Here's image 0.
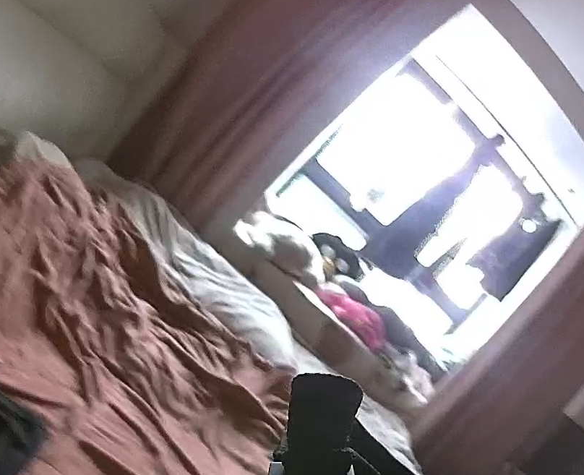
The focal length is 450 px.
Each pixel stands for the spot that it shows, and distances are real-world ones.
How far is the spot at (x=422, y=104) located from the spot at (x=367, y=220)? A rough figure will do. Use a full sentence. The distance of the spot at (x=422, y=104) from the spot at (x=367, y=220) is about 70 cm.
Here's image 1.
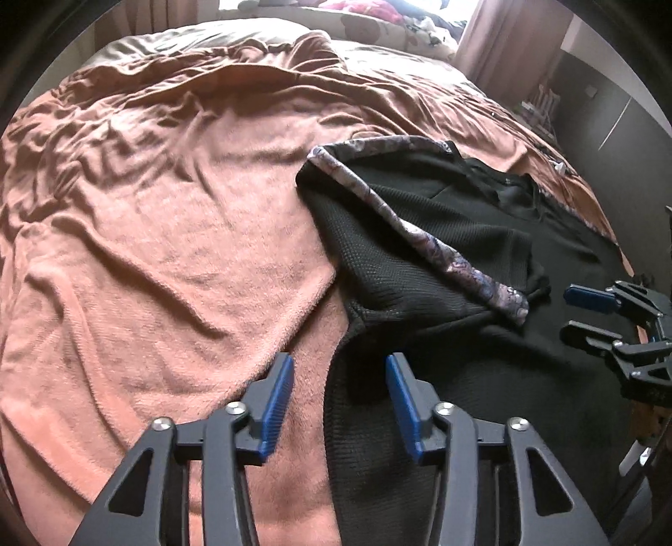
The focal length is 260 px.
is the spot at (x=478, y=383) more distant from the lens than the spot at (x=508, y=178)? no
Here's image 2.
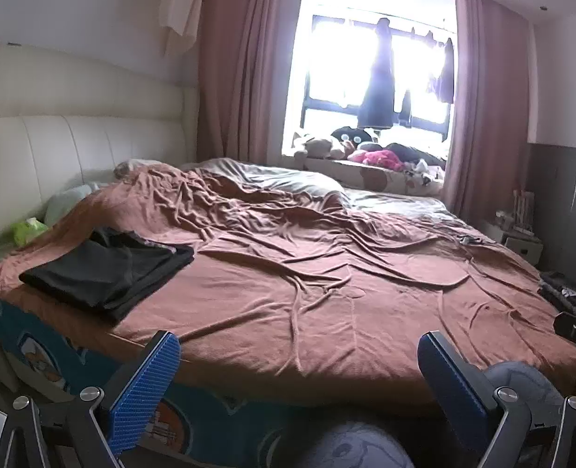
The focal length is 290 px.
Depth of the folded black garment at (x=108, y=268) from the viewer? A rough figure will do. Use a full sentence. In this image, the depth of the folded black garment at (x=108, y=268) is roughly 47 cm.
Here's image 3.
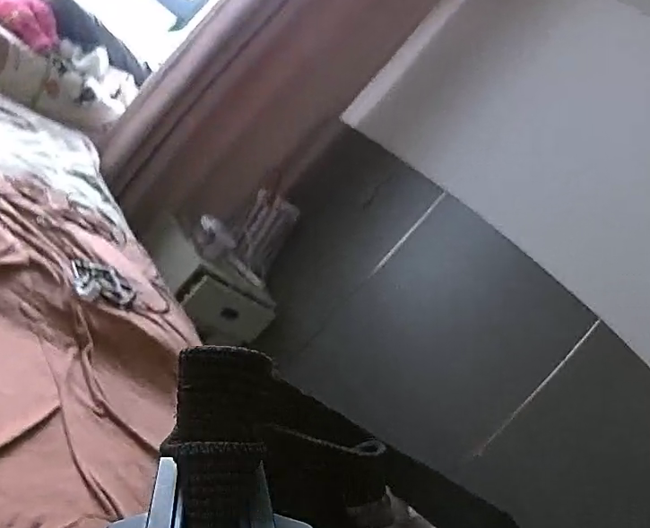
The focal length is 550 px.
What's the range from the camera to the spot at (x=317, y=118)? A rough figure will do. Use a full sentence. Seen from the camera, the spot at (x=317, y=118) lies at a depth of 209 cm.
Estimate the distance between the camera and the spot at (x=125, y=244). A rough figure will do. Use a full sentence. The estimated depth of the spot at (x=125, y=244) from the camera is 116 cm.
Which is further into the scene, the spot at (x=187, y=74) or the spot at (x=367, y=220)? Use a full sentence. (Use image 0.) Depth comparison of the spot at (x=187, y=74) and the spot at (x=367, y=220): the farther is the spot at (x=367, y=220).
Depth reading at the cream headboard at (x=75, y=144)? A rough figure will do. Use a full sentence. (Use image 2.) The cream headboard at (x=75, y=144) lies at roughly 80 cm from the camera.
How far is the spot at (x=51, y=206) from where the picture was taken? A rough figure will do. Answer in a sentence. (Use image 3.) The distance from the camera to the spot at (x=51, y=206) comes out to 101 cm.
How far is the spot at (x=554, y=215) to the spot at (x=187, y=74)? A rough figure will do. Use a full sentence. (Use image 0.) The direct distance between the spot at (x=554, y=215) and the spot at (x=187, y=74) works out to 205 cm.
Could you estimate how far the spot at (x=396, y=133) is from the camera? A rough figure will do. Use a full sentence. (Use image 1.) The spot at (x=396, y=133) lies at roughly 26 cm from the camera.
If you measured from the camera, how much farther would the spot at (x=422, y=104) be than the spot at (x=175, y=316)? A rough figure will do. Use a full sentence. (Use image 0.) Taking the spot at (x=175, y=316) as the reference, the spot at (x=422, y=104) is farther away by 122 cm.
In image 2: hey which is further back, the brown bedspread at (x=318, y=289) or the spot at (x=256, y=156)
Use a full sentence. From the camera's viewpoint, the farther of the brown bedspread at (x=318, y=289) and the spot at (x=256, y=156) is the spot at (x=256, y=156).
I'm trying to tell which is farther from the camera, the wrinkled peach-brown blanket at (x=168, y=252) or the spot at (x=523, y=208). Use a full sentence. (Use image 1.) Comparing the spot at (x=523, y=208) and the wrinkled peach-brown blanket at (x=168, y=252), the more distant object is the spot at (x=523, y=208).
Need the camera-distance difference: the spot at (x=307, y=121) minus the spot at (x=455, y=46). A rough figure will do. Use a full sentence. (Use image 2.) The distance from the camera to the spot at (x=307, y=121) exceeds that to the spot at (x=455, y=46) by 76 cm.
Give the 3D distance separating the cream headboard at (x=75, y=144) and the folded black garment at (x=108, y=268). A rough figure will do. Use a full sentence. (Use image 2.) In the real scene, the cream headboard at (x=75, y=144) and the folded black garment at (x=108, y=268) are separated by 67 cm, point to point.
